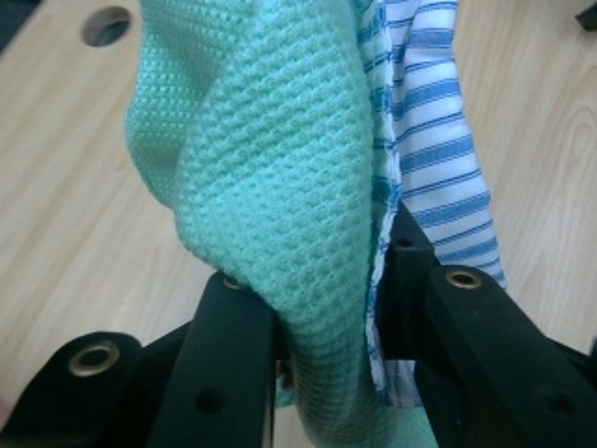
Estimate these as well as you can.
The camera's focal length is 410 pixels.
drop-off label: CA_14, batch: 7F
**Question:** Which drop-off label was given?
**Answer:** The drop-off label is CA_14.

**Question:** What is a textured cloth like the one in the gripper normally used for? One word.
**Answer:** Cleaning

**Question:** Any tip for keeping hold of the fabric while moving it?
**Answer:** Keep the jaws closed firmly

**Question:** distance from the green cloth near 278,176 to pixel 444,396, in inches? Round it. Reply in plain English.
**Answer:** The straight-line distance between the green cloth near 278,176 and pixel 444,396 is 2 inches.

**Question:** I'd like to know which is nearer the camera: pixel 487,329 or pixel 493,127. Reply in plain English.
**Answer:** Of pixel 487,329 and pixel 493,127, the one in front from the camera's view is pixel 487,329.

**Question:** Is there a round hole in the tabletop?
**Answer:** Yes, there is a round hole near the top left.

